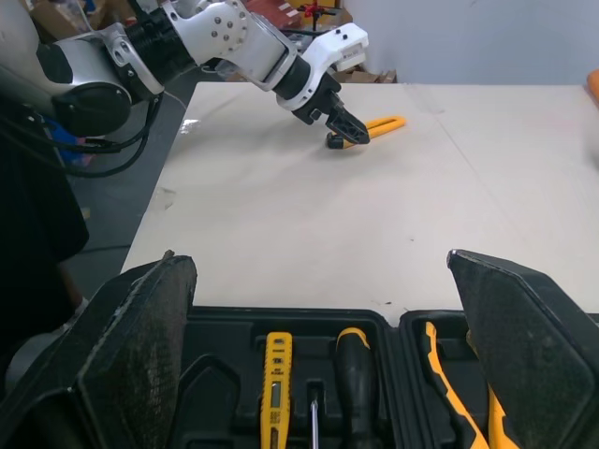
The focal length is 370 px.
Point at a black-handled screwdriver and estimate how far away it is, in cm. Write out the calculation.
Location: (351, 375)
Edges: (338, 390), (376, 386)
Apparent size = √((376 - 338)² + (390 - 386)²) = 38 px
True size ≈ 2.4 cm
Depth = focal length · true size / apparent size = 370 · 2.4 / 38 = 23.4 cm
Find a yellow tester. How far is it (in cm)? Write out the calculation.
Location: (278, 375)
Edges: (263, 390), (290, 390)
Apparent size = 290 - 263 = 27 px
True size ≈ 1.5 cm
Depth = focal length · true size / apparent size = 370 · 1.5 / 27 = 20.6 cm
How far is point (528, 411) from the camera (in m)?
0.07
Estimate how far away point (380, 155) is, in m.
0.47
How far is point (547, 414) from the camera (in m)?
0.06
